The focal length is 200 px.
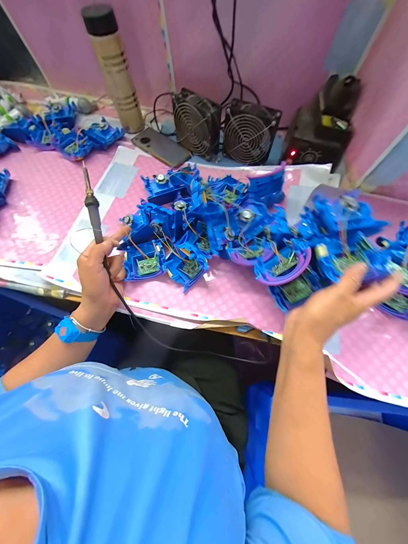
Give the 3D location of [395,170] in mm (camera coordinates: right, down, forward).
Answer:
(331, -175, 344)

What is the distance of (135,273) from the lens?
402 millimetres

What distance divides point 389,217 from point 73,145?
0.77 meters

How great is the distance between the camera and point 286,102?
531 mm

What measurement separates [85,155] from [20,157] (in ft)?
0.60

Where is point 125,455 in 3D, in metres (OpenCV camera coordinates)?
(-0.071, 0.166, 0.179)

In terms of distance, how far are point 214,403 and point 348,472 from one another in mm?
532

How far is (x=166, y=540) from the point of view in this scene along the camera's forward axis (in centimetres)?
13.2

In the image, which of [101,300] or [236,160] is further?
[236,160]

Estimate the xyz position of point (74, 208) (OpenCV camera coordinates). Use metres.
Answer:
(-0.314, -0.153, 0.479)

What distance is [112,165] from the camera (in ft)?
1.72

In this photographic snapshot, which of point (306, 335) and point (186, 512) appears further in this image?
point (306, 335)

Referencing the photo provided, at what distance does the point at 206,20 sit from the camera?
0.43m

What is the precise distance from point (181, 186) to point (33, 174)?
40.0 cm

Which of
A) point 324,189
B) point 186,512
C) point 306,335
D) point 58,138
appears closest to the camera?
point 186,512

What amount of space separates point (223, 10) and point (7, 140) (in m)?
0.59

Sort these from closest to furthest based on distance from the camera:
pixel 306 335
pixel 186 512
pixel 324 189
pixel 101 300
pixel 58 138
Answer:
pixel 186 512 < pixel 306 335 < pixel 101 300 < pixel 324 189 < pixel 58 138

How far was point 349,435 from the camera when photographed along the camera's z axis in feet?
2.05

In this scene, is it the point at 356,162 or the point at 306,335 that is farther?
the point at 356,162

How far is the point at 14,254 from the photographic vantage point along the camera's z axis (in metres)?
0.42

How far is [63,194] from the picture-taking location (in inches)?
19.34

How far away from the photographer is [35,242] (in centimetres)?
44.3

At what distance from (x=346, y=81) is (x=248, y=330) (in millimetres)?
557
